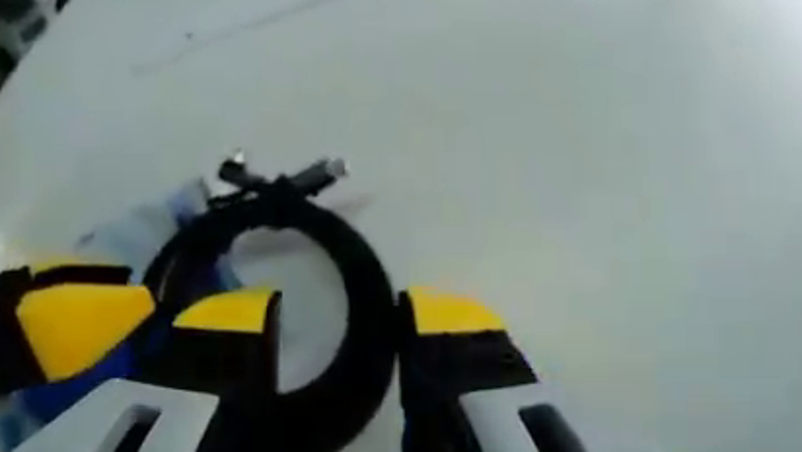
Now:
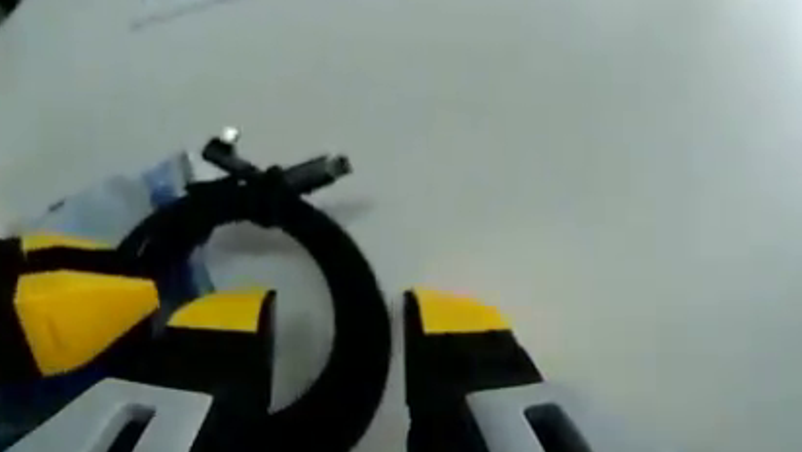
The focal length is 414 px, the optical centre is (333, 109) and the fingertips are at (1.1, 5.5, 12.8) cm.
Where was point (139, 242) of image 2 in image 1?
[169, 258]
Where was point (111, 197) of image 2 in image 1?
[138, 223]
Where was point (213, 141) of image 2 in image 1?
[226, 162]
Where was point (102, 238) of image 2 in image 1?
[124, 258]
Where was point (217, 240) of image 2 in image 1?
[241, 246]
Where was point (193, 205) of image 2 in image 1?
[212, 220]
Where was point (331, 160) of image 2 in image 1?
[332, 163]
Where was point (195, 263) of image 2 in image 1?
[222, 269]
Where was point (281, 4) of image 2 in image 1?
[272, 36]
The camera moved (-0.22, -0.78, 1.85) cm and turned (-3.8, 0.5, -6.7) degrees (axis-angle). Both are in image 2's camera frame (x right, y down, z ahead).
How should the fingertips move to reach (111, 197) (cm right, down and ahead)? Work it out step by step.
Same point in image 1: (138, 223)
Lens distortion: noticeable, but triangulation still works here
Without the rotation = (138, 223) rotated by (3.8, -0.5, 6.7) degrees = (126, 171)
Parallax in y = 171 - 197 = -26 px
Pixels from centre = 171 - 109 = 62 px
Depth = (focal length * move down - pixels from centre * move ahead) / parallax = (414 * (-0.78) - 62 * 1.85) / (-26) = (-322.92 - 114.7) / (-26) = -437.62 / (-26) = 16.8 cm
Right of the camera ~ -10.2 cm
Down from the camera ~ 4.0 cm
From the fingertips = (right, down, depth) - fingertips = (-10.2, 4.0, 16.8) - (1.1, 5.5, 12.8) = (-11.3, -1.5, 4.0) cm
If I closed now, would that point be between the fingertips? no
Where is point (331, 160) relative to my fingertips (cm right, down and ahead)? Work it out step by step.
Same point in image 1: (332, 163)
Lens distortion: small
Without the rotation = (332, 163) rotated by (3.8, -0.5, 6.7) degrees = (324, 135)
Parallax in y = 135 - 160 = -25 px
Pixels from centre = 135 - 109 = 26 px
Depth = (focal length * move down - pixels from centre * move ahead) / parallax = (414 * (-0.78) - 26 * 1.85) / (-25) = (-322.92 - 48.1) / (-25) = -371.02 / (-25) = 14.8 cm
Right of the camera = (x - centre x) * depth / focal length = (331 - 333) * 14.8 / 414 = -0.1 cm
Down from the camera = (y - centre y) * depth / focal length = (160 - 109) * 14.8 / 414 = 1.8 cm
From the fingertips = (right, down, depth) - fingertips = (-0.1, 1.8, 14.8) - (1.1, 5.5, 12.8) = (-1.2, -3.7, 2.0) cm
If I closed now, would that point be between the fingertips? no
